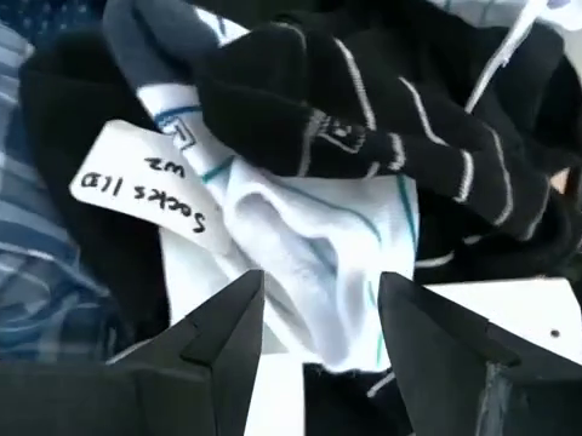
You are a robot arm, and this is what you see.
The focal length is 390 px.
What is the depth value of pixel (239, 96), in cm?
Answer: The depth is 10.6 cm.
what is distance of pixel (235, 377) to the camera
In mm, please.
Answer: Somewhere near 72 mm.
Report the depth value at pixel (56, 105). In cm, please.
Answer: The camera is 12.1 cm from pixel (56, 105).
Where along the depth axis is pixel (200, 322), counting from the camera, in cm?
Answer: Roughly 7.3 cm.
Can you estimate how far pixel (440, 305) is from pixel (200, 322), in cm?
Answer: Best guess: 4.8 cm.
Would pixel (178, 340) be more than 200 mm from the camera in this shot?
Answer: no
